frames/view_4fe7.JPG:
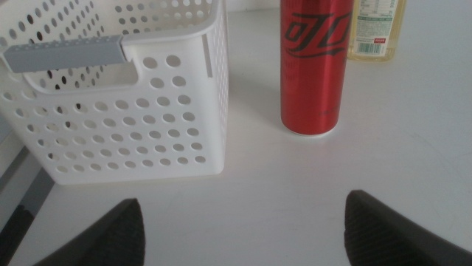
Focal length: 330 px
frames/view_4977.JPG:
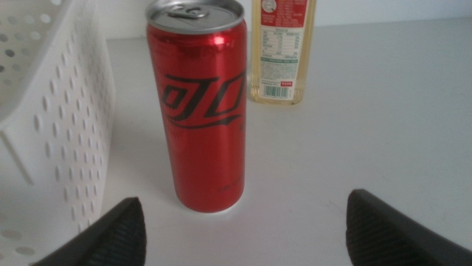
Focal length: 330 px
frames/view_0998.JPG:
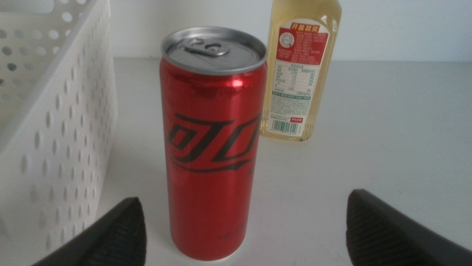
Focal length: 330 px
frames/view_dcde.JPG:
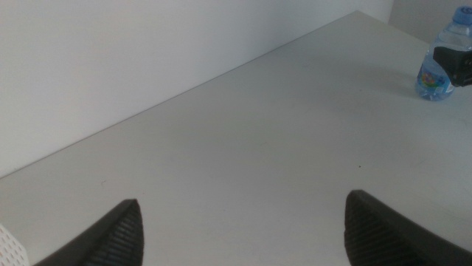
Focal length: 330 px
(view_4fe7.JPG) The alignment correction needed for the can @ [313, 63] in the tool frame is 5.8 cm right and 2.9 cm up.
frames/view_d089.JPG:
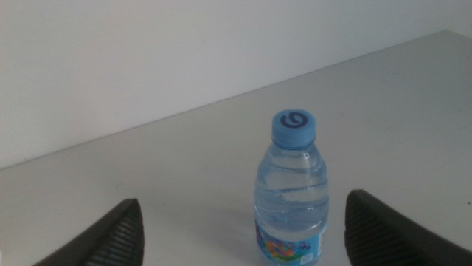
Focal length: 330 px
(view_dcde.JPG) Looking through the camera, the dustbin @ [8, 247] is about 42.1 cm away.
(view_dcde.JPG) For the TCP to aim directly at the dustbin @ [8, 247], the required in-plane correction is 29.0 cm left and 21.3 cm down.
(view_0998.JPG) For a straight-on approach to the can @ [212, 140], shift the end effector 1.5 cm left and 0.8 cm up.
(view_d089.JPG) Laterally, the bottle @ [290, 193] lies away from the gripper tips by 3.9 cm right.
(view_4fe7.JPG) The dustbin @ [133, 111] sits 15.7 cm from the gripper's fingertips.
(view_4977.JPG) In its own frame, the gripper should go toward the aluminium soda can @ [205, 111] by 2.1 cm left and 1.6 cm up.
